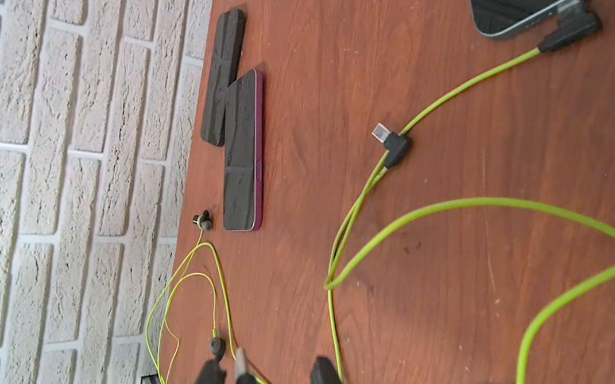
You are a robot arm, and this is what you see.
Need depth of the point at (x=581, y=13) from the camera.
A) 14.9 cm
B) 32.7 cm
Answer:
A) 14.9 cm
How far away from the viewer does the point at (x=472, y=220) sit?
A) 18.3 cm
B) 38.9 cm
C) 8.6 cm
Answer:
A) 18.3 cm
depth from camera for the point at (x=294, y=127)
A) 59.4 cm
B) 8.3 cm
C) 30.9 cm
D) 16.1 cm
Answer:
C) 30.9 cm
